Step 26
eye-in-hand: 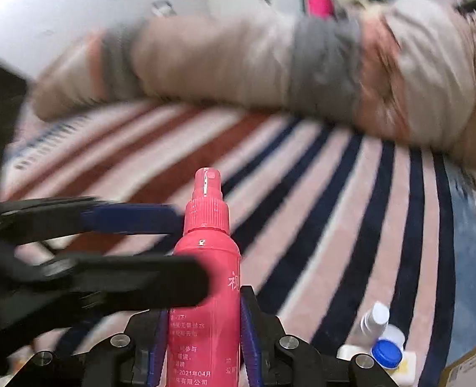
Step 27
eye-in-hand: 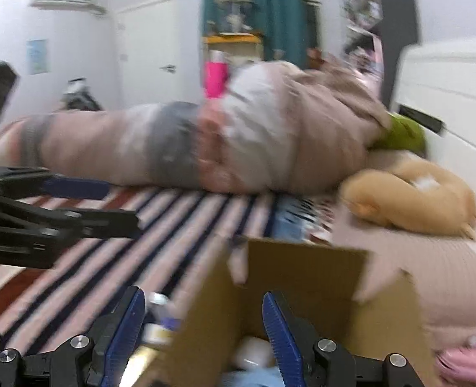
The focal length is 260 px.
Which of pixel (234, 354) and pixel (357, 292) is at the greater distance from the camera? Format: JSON {"answer": "pixel (234, 354)"}
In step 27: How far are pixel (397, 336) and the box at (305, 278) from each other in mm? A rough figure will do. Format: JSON {"answer_mm": 113}
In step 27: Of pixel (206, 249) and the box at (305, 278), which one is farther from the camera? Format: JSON {"answer": "pixel (206, 249)"}
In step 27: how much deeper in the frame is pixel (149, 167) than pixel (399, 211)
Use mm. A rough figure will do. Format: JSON {"answer_mm": 286}
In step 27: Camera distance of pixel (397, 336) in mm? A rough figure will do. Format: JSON {"answer_mm": 160}
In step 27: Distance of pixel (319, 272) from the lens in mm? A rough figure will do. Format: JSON {"answer_mm": 238}
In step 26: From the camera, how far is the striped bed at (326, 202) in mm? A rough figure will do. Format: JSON {"answer_mm": 346}
